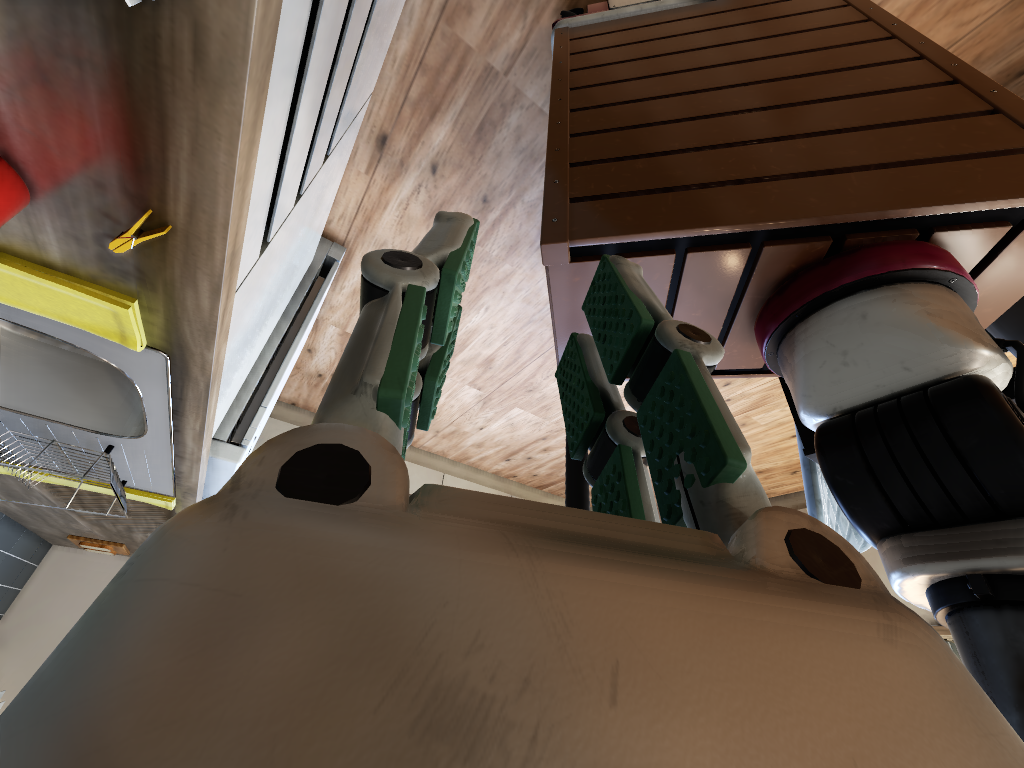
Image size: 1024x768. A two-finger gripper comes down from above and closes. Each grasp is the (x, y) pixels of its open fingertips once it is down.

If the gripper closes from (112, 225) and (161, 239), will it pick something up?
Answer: No

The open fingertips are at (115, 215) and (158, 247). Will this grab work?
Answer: Yes

